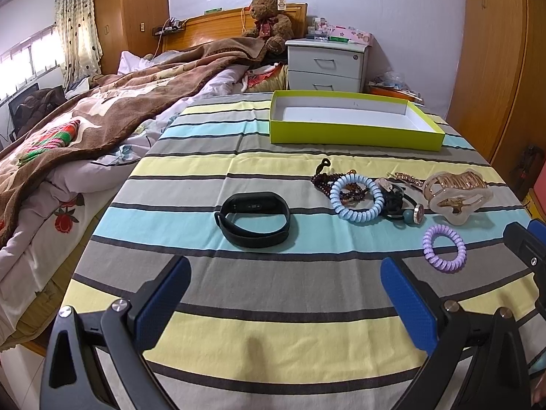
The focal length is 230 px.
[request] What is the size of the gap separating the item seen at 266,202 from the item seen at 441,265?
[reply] 12.3 cm
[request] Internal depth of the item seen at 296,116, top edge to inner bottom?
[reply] 3.1 cm
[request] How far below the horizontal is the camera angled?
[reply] 45 degrees
